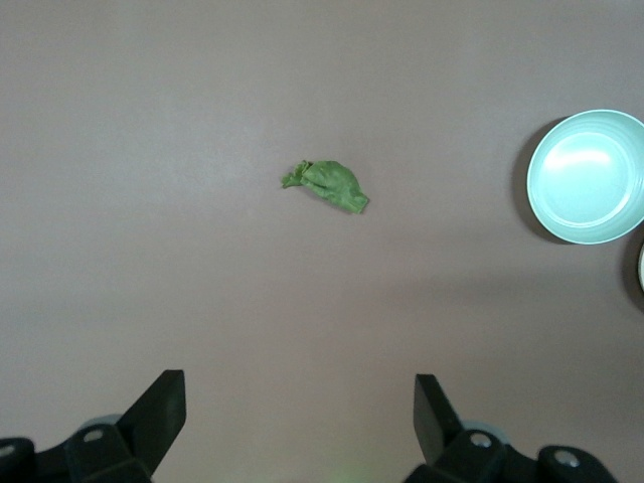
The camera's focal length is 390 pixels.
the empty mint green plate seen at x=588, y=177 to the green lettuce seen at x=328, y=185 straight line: 40.0cm
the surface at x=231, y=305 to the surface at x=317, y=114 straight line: 33.9cm
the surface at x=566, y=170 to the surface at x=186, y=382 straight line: 71.1cm
